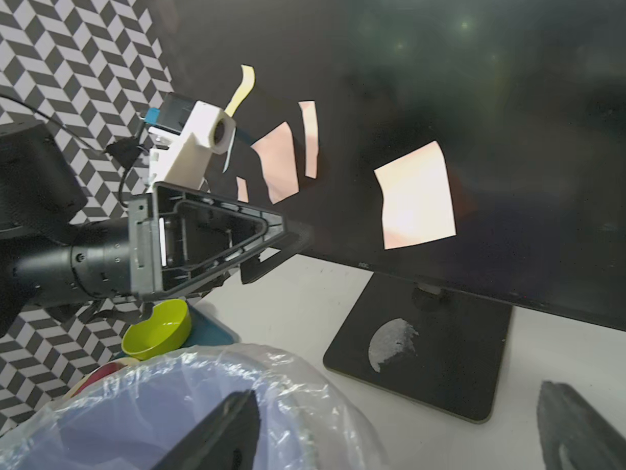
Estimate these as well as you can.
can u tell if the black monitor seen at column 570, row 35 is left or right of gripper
Right.
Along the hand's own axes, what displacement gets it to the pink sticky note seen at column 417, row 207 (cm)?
Right 4.6 cm / down 6.1 cm / forward 21.9 cm.
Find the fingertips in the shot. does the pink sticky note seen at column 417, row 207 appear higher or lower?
Higher.
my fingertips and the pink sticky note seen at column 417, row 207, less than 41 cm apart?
Yes.
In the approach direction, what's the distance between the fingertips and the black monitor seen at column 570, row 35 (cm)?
Approximately 16.4 cm.
